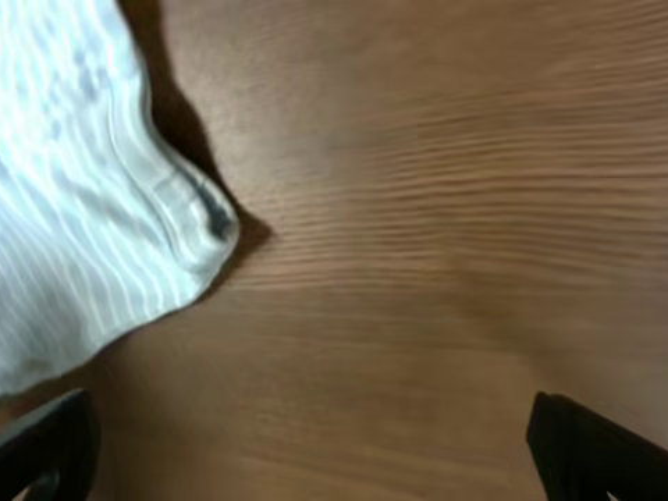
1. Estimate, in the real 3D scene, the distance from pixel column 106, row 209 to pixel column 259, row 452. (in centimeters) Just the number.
13.1
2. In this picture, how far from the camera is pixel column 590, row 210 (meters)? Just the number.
0.133
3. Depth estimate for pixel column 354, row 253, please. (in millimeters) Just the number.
166
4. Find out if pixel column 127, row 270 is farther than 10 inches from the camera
No
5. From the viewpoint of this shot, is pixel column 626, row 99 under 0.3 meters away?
Yes
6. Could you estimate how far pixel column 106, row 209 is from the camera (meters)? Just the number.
0.200
